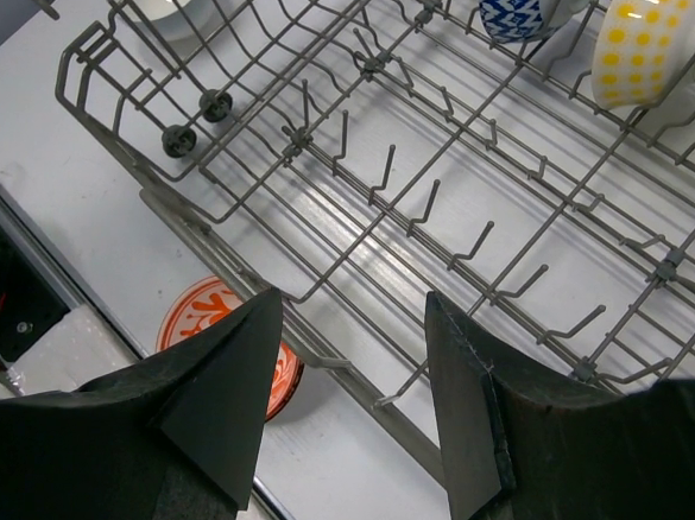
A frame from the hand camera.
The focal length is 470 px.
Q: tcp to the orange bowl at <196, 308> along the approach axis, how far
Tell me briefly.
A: Approximately 12 centimeters.
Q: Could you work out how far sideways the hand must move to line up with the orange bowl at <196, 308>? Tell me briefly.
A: Close to 13 centimeters left.
